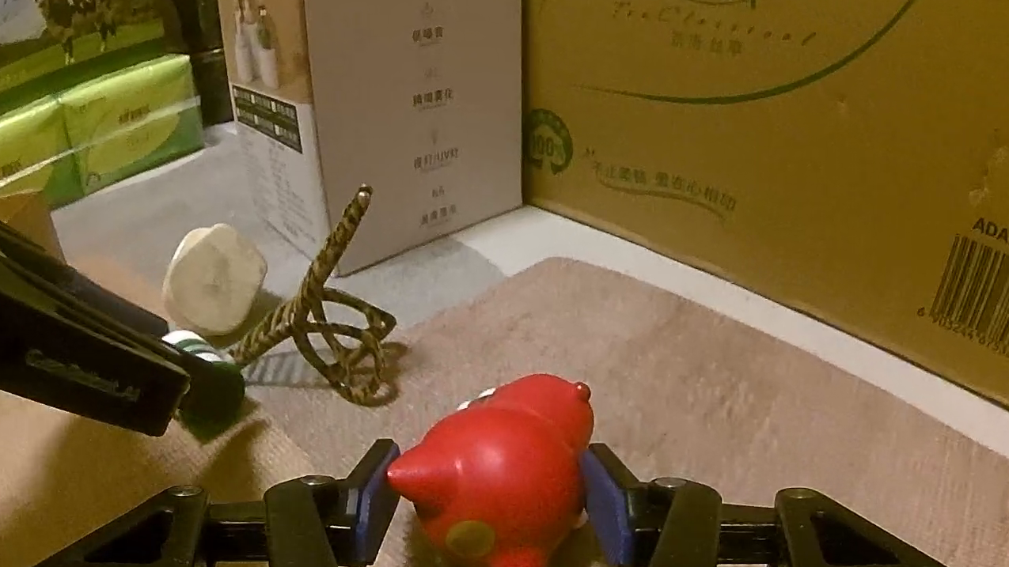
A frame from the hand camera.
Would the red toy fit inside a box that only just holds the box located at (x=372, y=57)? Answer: yes
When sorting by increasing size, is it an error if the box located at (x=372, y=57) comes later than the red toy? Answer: no
